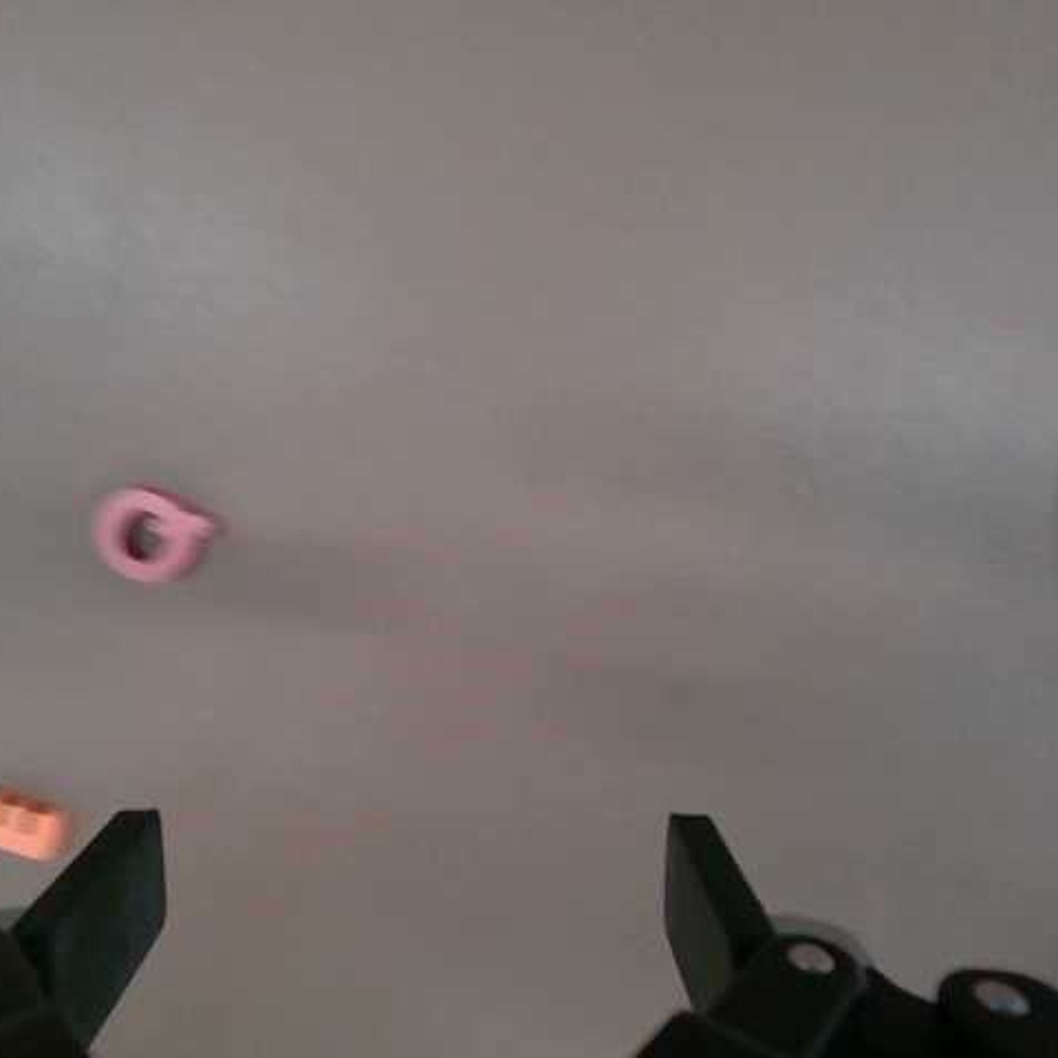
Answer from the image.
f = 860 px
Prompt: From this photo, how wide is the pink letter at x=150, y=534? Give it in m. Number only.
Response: 0.038

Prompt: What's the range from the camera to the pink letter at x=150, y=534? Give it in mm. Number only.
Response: 304

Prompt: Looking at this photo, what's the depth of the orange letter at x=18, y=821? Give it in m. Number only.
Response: 0.322

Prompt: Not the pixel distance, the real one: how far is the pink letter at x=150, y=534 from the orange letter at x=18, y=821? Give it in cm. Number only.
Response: 12.5

